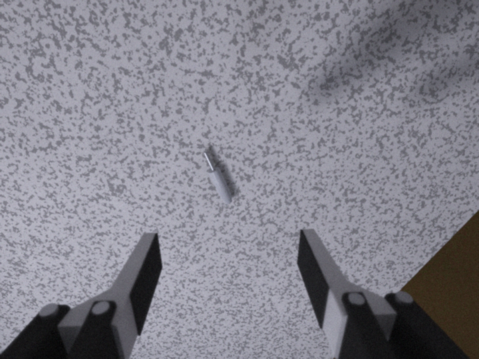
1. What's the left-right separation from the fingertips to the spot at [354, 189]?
0.117 metres to the right
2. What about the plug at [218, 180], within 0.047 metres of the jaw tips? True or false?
False
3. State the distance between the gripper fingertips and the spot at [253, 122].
0.122 metres
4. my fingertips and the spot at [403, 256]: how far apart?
0.244 metres
